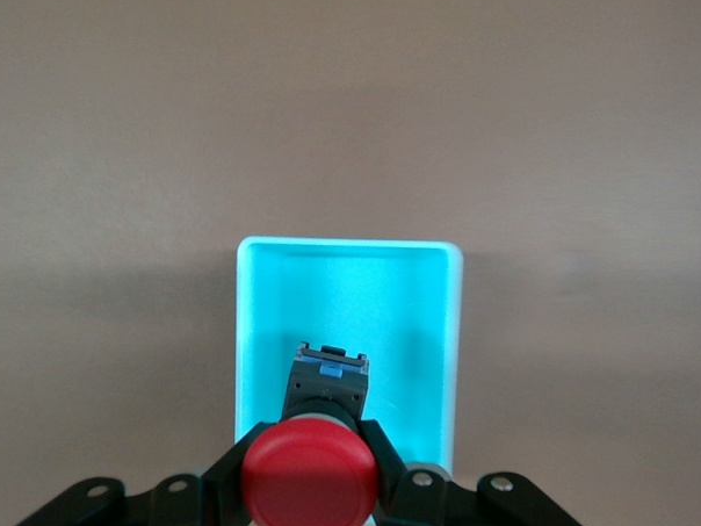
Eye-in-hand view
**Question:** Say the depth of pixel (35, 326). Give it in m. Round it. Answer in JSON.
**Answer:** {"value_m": 0.30}

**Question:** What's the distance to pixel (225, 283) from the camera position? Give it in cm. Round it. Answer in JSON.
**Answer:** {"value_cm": 29}

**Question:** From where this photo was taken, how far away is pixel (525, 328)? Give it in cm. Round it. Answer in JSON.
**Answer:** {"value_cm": 28}

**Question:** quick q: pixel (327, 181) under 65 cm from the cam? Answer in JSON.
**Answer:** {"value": true}

